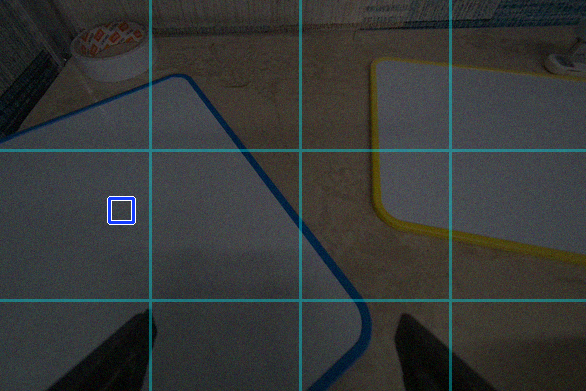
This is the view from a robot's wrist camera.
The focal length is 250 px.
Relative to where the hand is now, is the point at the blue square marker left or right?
left
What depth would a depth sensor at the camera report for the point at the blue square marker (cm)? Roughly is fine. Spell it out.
nineteen centimetres
